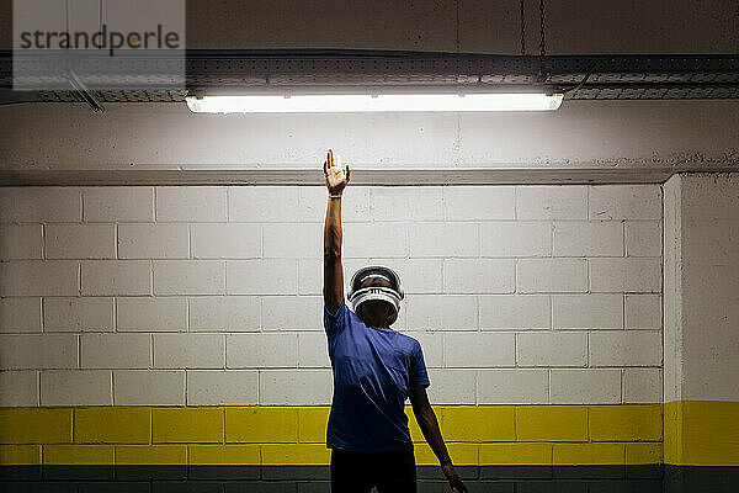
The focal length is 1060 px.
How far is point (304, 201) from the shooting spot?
23.4ft

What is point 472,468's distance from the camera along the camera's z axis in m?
7.01

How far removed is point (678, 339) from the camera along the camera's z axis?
6801 millimetres

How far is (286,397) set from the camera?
7055 millimetres

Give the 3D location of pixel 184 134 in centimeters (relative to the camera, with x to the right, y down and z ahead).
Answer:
(-119, -71, 680)

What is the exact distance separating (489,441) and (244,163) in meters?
2.43

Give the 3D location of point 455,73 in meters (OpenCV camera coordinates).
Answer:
(0.46, -0.93, 5.70)

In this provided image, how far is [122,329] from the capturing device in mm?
7105

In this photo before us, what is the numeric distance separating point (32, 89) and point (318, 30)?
177cm

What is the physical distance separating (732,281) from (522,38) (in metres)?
2.05

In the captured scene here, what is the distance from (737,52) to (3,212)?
4.90 metres

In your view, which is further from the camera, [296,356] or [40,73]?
[296,356]

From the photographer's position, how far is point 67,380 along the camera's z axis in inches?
279

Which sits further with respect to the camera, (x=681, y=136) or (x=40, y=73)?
(x=681, y=136)

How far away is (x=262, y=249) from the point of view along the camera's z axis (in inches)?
280

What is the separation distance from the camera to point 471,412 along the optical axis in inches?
277

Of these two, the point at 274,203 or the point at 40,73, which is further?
the point at 274,203

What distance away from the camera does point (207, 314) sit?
23.4 feet

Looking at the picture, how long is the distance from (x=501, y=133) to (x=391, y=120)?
0.71 meters

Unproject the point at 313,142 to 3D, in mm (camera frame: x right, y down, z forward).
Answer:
(-358, -666, 6809)

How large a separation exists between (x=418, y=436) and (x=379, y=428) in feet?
5.32
